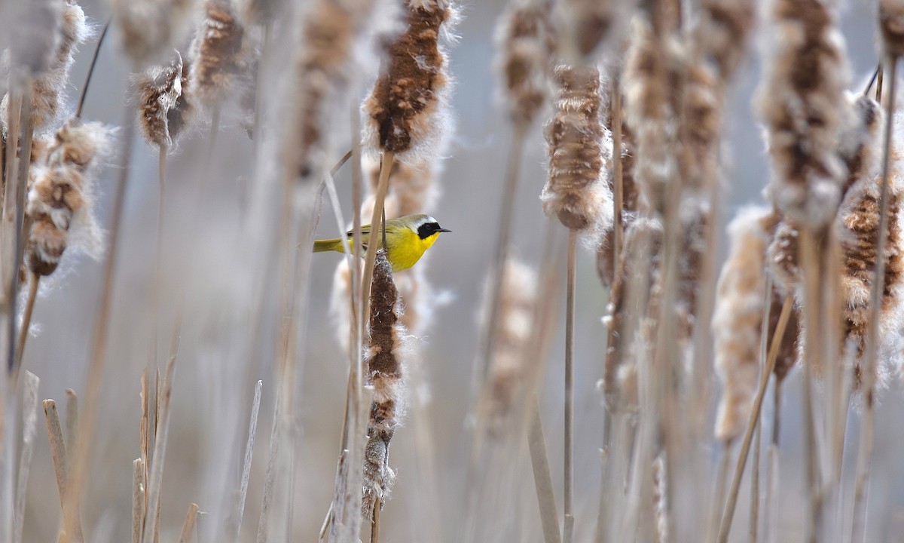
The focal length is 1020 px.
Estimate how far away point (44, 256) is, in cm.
38.6
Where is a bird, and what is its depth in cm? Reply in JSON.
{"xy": [397, 240], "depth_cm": 79.6}
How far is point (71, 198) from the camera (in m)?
0.393
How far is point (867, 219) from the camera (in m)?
0.396
